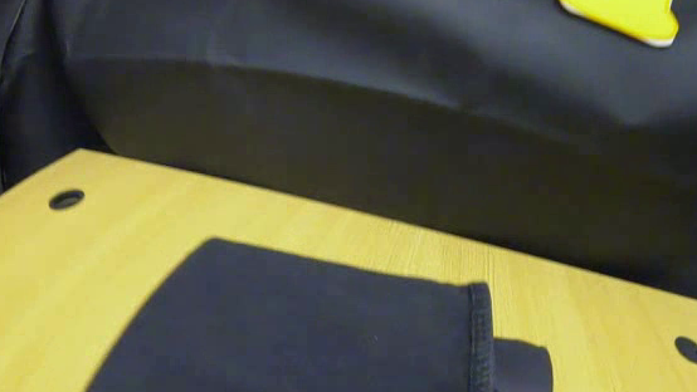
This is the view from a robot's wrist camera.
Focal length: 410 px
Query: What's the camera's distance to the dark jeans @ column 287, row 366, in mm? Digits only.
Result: 264
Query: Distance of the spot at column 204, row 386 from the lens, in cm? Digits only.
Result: 23.4
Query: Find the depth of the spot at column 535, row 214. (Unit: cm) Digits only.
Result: 45.6
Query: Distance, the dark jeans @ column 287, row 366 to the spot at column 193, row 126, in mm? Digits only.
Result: 388
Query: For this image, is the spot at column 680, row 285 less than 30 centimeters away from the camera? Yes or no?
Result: No.
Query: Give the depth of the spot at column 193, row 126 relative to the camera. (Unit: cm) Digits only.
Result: 51.6
